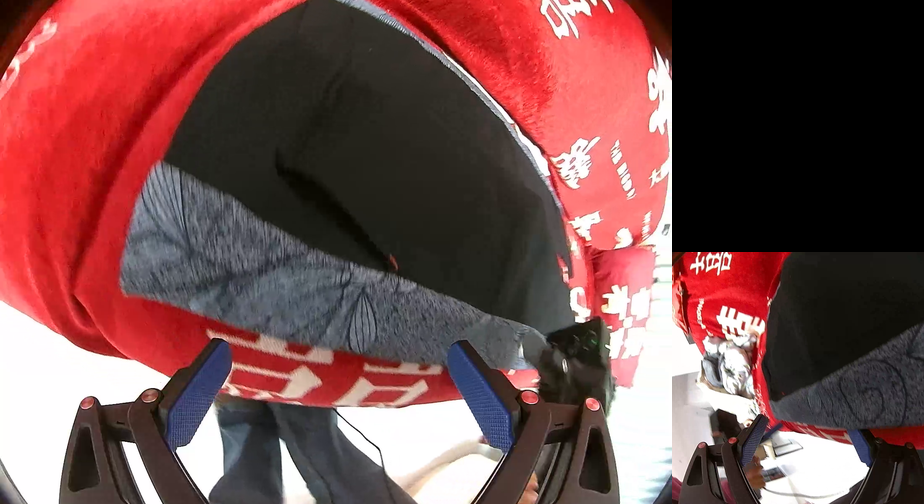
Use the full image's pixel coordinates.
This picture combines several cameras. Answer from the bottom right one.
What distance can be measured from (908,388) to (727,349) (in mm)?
767

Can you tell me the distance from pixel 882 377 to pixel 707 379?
0.877 metres

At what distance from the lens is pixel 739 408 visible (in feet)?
2.362

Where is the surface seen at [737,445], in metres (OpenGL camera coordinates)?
(-0.046, -0.049, -0.070)

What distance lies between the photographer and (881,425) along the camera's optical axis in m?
0.073

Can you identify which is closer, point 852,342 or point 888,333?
point 888,333

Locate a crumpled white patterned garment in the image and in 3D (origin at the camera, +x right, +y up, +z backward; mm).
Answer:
[730,366], at (-391, 69, -615)

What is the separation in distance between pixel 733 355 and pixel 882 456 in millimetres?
719

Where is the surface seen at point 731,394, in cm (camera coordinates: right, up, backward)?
(-42.2, -9.7, -67.1)

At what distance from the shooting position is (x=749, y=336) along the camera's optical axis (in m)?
0.632

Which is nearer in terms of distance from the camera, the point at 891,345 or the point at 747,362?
the point at 891,345

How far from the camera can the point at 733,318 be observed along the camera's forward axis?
0.518 metres

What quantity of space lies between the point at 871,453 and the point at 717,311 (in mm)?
754

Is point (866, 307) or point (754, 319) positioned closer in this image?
point (866, 307)

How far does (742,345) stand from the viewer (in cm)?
63.9

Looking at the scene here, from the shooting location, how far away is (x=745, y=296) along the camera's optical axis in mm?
408

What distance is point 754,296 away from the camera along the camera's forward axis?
41.6 centimetres

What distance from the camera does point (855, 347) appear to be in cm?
9.2
